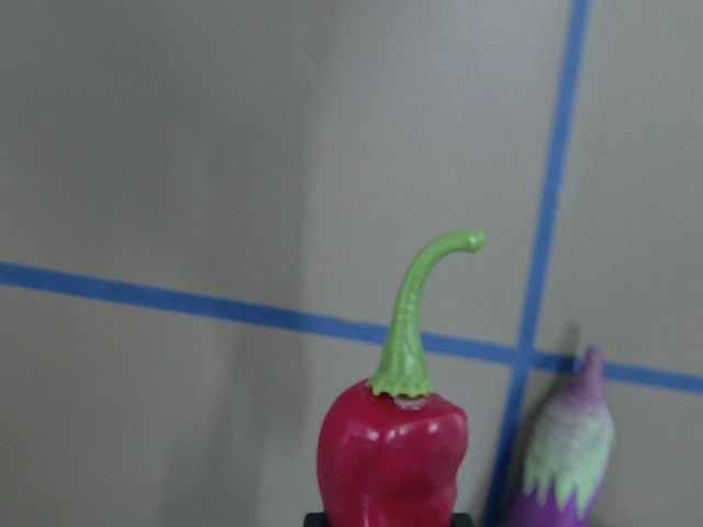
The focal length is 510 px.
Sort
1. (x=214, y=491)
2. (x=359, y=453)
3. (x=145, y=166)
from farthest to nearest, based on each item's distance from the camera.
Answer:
(x=214, y=491) > (x=145, y=166) > (x=359, y=453)

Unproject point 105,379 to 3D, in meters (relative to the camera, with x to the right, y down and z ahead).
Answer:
(-0.110, 0.051, 0.229)

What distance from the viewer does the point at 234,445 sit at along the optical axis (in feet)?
0.790

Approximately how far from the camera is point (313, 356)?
0.790 feet

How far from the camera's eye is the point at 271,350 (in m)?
0.238

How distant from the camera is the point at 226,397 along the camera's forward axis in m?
0.237

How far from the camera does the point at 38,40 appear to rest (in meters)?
0.210

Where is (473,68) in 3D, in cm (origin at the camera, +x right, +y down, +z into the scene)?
(5.7, -9.1, 23.6)

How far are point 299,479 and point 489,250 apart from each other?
14.4 centimetres

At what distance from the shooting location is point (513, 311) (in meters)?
0.252

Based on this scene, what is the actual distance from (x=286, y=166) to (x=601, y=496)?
0.780ft

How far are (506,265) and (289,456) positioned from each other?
0.460 feet

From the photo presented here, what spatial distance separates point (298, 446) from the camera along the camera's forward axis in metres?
0.245

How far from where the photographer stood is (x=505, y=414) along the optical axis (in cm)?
25.8

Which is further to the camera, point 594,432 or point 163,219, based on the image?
point 594,432

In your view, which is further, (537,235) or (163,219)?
(537,235)

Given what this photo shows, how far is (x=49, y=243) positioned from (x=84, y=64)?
0.253 ft

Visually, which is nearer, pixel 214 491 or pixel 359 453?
pixel 359 453

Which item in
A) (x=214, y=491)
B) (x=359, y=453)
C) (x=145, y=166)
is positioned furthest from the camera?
(x=214, y=491)

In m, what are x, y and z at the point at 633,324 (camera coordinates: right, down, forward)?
(0.145, 0.030, 0.262)

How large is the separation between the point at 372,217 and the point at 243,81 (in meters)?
0.083

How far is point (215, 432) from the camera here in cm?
23.9
